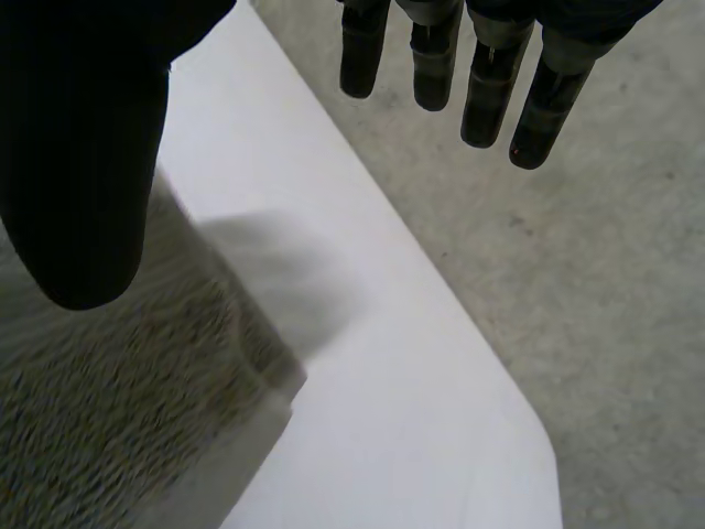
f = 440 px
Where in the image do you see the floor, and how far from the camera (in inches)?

(595, 277), 19.9 inches

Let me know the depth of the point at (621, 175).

18.4 inches

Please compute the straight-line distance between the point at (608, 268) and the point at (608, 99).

7.3 inches

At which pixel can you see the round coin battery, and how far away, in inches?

I don't see any round coin battery in this image.

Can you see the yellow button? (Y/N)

N

